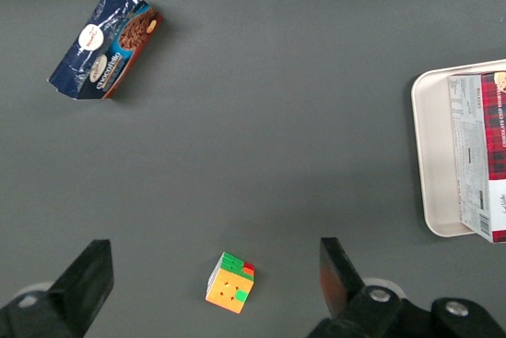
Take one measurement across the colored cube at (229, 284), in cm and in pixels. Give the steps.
Real span ≈ 7.4 cm
Edge pixels: (219, 307), (241, 260)
Span in pixels = √((241 - 219)² + (307 - 260)²) = 52 px
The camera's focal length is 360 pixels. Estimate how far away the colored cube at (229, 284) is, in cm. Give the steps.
Depth = focal length · real span / span in pixels = 360 · 7.4 / 52 = 51.2 cm
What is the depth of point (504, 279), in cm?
57.9
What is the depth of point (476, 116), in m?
0.494
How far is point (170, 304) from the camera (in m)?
0.592
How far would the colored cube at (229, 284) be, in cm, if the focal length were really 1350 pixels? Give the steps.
Depth = focal length · real span / span in pixels = 1350 · 7.4 / 52 = 192.1 cm
